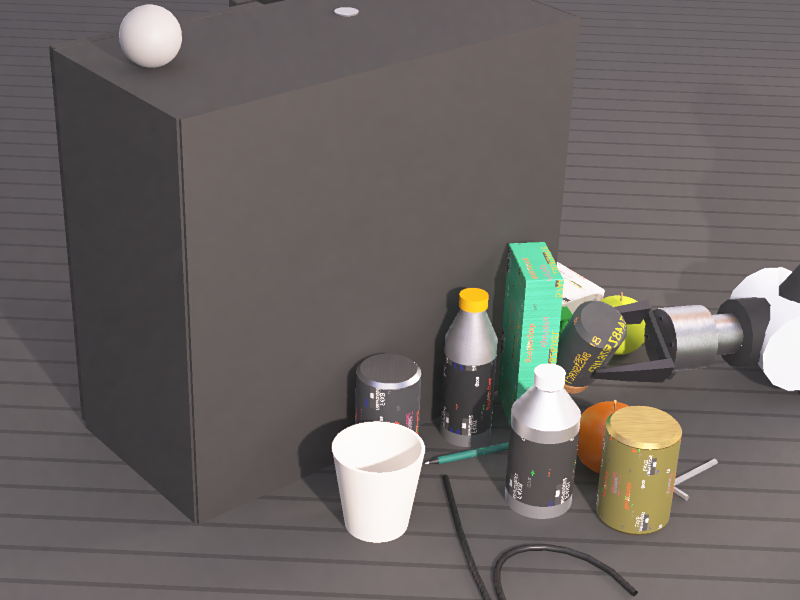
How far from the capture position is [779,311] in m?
1.64

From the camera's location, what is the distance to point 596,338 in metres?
1.54

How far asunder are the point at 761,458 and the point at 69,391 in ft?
2.52

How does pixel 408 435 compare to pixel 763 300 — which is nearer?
pixel 408 435

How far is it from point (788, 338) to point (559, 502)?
1.151 ft

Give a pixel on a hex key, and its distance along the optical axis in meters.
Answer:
[690, 475], 1.546 meters

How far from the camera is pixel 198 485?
1433 mm

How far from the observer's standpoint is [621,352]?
5.725ft

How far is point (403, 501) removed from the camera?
4.651ft

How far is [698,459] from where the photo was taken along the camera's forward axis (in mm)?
1580

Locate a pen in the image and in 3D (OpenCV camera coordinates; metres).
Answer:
(469, 454), at (0.074, 0.164, 1.564)

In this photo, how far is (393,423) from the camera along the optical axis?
1460mm

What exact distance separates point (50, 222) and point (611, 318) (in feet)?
2.81

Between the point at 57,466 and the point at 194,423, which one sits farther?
the point at 57,466

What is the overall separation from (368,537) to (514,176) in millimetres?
412

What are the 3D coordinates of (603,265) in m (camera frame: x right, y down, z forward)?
(0.272, -0.046, 1.970)

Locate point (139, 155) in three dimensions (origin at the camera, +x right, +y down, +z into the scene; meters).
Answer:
(-0.233, -0.129, 1.319)

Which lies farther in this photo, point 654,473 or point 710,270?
point 710,270

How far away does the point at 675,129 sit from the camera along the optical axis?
2401 millimetres
